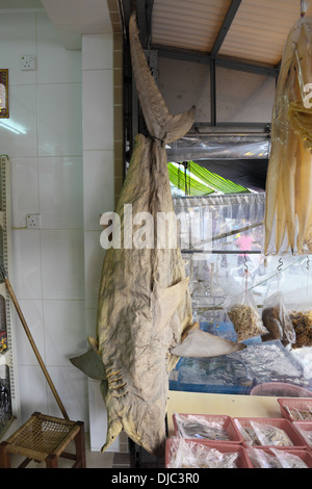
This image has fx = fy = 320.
the plastic crate at (x=208, y=444) estimated length: 0.35 m
the dried shark hanging maximum length: 1.87 m
max dimension of the plastic bag at (x=199, y=456): 0.28 m
farther target (the plastic bag at (x=199, y=456), the broom handle): the broom handle
the plastic bag at (x=199, y=456) / the broom handle at (x=34, y=348) distance: 1.07 m
range to the dried shark hanging: 1.40 m
the plastic crate at (x=208, y=444) range from camera: 1.39 m
